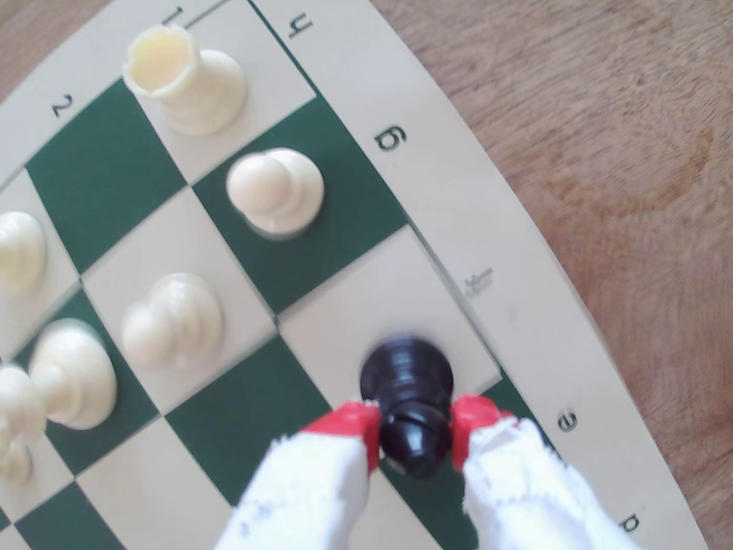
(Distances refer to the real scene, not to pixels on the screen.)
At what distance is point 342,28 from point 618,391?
112 mm

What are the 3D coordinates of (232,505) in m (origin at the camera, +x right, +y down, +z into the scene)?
(-0.034, 0.058, 0.147)

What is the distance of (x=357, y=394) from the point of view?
14.5 cm

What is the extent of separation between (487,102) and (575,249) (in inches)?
1.61

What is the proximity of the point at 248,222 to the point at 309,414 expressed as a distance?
4.7cm

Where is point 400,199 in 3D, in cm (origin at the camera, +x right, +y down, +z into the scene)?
(0.8, -1.7, 14.4)

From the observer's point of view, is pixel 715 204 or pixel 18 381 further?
pixel 715 204

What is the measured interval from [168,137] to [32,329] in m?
0.065

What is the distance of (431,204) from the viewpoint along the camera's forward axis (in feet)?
0.471

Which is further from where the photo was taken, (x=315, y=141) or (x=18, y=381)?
(x=315, y=141)

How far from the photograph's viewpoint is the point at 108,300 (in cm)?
14.6

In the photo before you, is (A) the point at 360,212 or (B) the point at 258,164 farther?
(A) the point at 360,212

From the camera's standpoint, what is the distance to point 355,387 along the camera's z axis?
0.476 feet

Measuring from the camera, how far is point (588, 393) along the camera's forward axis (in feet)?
0.469

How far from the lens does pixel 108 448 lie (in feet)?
0.485

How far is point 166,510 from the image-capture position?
0.148 meters

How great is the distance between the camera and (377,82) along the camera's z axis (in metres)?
0.143

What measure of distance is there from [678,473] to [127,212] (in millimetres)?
159

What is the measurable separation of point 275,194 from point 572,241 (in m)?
0.071

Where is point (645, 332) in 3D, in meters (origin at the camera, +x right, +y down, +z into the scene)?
(0.069, 0.014, 0.143)

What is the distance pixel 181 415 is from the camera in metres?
0.147
